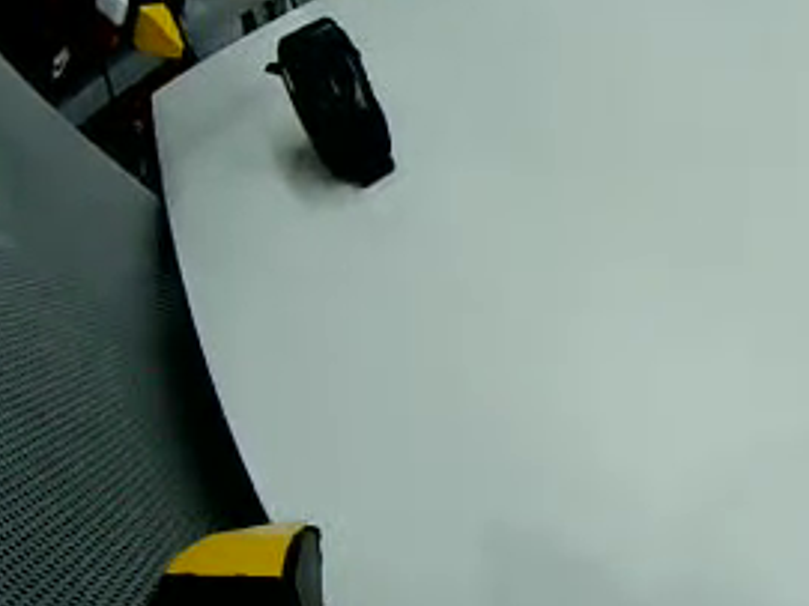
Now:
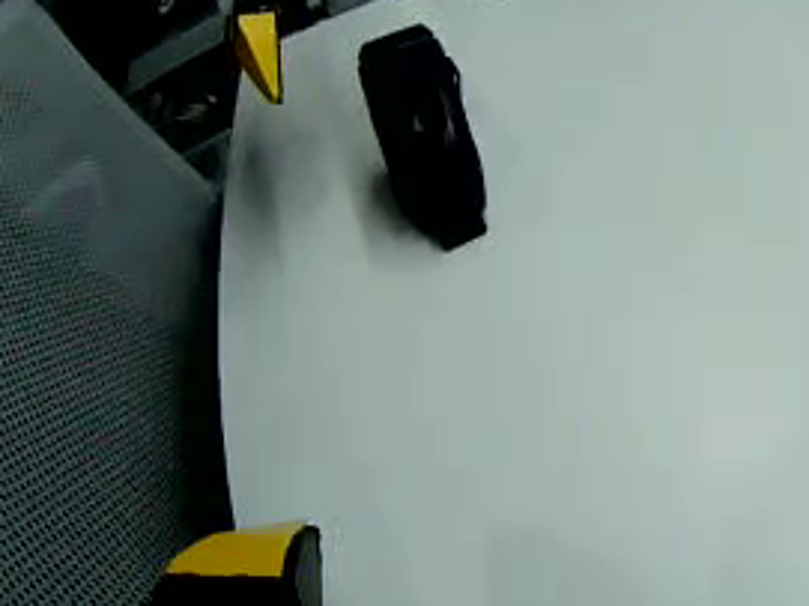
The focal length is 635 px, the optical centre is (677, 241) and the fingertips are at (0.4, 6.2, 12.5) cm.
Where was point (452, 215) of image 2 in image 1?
[370, 163]
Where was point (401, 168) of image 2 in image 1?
[321, 134]
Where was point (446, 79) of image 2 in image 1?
[352, 56]
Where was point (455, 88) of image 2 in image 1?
[359, 64]
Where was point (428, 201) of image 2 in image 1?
[348, 156]
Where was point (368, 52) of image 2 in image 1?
[283, 44]
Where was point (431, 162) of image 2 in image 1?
[346, 126]
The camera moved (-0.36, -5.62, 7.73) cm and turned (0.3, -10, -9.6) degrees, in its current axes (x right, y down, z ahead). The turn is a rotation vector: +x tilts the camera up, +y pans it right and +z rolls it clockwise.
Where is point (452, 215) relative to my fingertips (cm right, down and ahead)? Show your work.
In image 1: (370, 163)
Lens distortion: too large to triangulate
Estimated depth ≈ 28.3 cm
Right of the camera ≈ -10.5 cm
Down from the camera ≈ -1.2 cm
Offset = (right, down, depth) - fingertips = (-10.5, -1.2, 28.3) - (0.4, 6.2, 12.5) = (-10.9, -7.4, 15.8) cm
Would the fingertips close on that exact spot? no
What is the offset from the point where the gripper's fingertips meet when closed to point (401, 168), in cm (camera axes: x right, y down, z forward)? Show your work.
In image 1: (321, 134)
Lens distortion: too large to triangulate
Estimated depth ≈ 27.2 cm
Right of the camera ≈ -12.7 cm
Down from the camera ≈ -3.4 cm
Offset = (right, down, depth) - fingertips = (-12.7, -3.4, 27.2) - (0.4, 6.2, 12.5) = (-13.1, -9.6, 14.7) cm
Would the fingertips close on that exact spot? no
